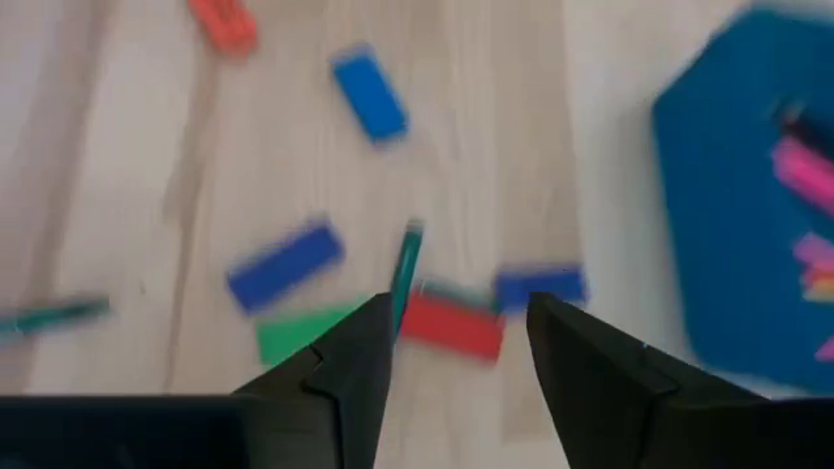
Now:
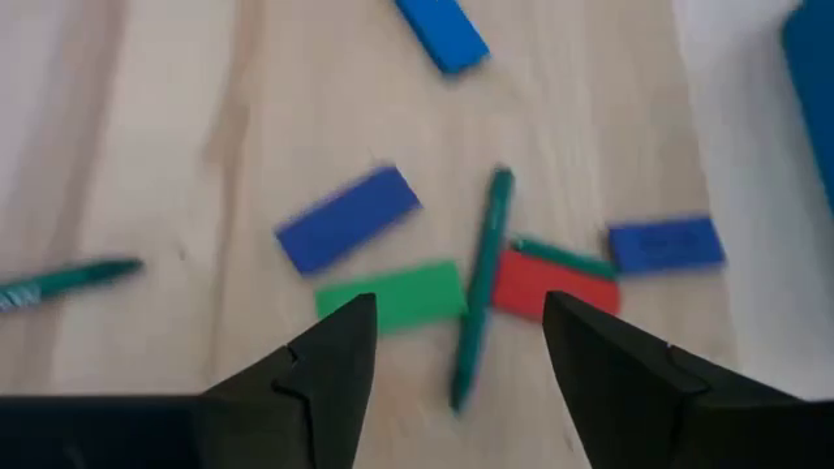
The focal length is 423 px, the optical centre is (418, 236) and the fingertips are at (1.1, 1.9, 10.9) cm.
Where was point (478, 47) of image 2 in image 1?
[397, 118]
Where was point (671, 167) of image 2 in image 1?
[554, 221]
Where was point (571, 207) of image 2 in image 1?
[470, 254]
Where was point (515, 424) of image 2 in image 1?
[415, 428]
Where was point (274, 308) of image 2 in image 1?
[222, 339]
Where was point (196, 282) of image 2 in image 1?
[155, 316]
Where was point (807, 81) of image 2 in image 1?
[667, 151]
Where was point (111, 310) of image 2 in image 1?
[81, 341]
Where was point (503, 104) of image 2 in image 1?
[421, 168]
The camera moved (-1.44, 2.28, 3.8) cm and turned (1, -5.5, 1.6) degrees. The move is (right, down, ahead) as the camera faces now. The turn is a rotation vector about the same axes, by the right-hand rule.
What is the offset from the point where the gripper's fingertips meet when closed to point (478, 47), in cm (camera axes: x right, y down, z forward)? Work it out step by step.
Match in image 1: (397, 118)
Lens distortion: small
With the camera's turn undone = (397, 118) rotated by (-1, 5.5, -1.6) degrees = (434, 126)
Shift in y = 126 − 47 = 79 px
Pixels from centre = 126 − 236 = -110 px
Depth = (focal length × move down − pixels from centre × move ahead) ÷ shift = (423 × 2.28 − (-110) × 3.8) ÷ 79 = (964.44 − (-418)) ÷ 79 = 1382.44 ÷ 79 = 17.5 cm
Right of the camera = (x − centre x) × depth ÷ focal length = (478 − 418) × 17.5 ÷ 423 = 2.5 cm
Down from the camera = (y − centre y) × depth ÷ focal length = (47 − 236) × 17.5 ÷ 423 = -7.8 cm
From the fingertips = (right, down, depth) − fingertips = (2.5, -7.8, 17.5) − (1.1, 1.9, 10.9) = (1.4, -9.7, 6.6) cm
Is that point where the fingertips would close? no
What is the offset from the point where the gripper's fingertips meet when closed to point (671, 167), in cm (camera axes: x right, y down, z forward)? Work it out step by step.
Match in image 1: (554, 221)
Lens distortion: small
With the camera's turn undone = (554, 221) rotated by (-1, 5.5, -1.6) degrees = (600, 223)
Shift in x = 600 − 671 = -71 px
Pixels from centre = 600 − 418 = 182 px
Depth = (focal length × move right − pixels from centre × move ahead) ÷ shift = (423 × (-1.44) − 182 × 3.8) ÷ (-71) = (-609.12 − 691.6) ÷ (-71) = -1300.72 ÷ (-71) = 18.3 cm
Right of the camera ≈ 11.1 cm
Down from the camera ≈ -3.0 cm
From the fingertips = (right, down, depth) − fingertips = (11.1, -3.0, 18.3) − (1.1, 1.9, 10.9) = (10.0, -4.9, 7.4) cm
Is that point where the fingertips would close? no
